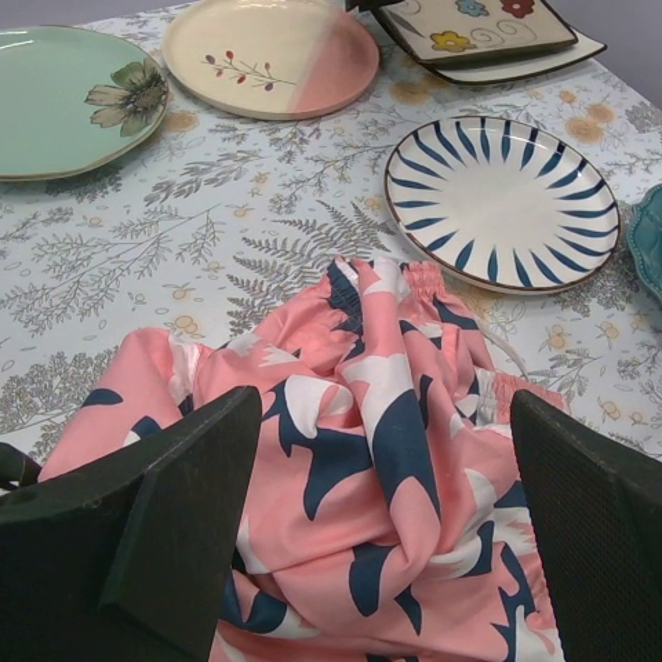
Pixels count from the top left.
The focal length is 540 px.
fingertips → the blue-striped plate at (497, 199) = 35.7 cm
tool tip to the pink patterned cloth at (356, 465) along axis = 2.6 cm
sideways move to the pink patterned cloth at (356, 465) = Left by 1.2 cm
